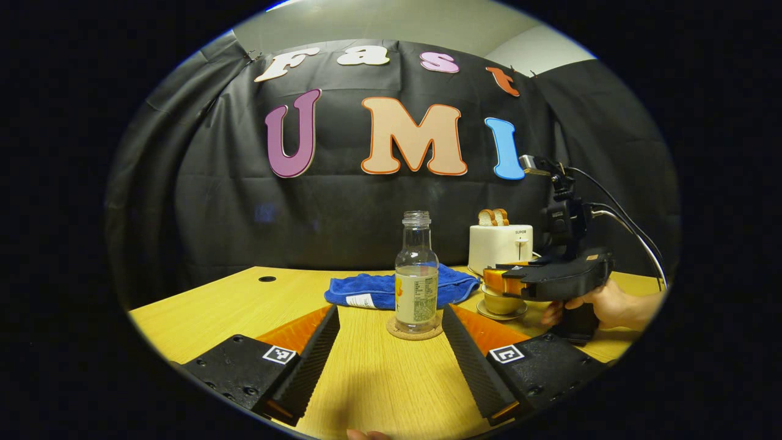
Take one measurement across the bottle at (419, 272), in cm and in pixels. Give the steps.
Real size ≈ 6.0 cm
Edge pixels: (395, 272), (437, 272)
Apparent size = 437 - 395 = 42 px
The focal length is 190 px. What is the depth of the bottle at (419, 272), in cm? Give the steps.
Distance from the camera = focal length · real size / apparent size = 190 · 6.0 / 42 = 27.1 cm
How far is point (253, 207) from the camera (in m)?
0.59
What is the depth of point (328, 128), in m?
0.56
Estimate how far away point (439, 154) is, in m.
0.59
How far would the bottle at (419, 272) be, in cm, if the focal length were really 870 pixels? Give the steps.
Distance from the camera = focal length · real size / apparent size = 870 · 6.0 / 42 = 124.3 cm
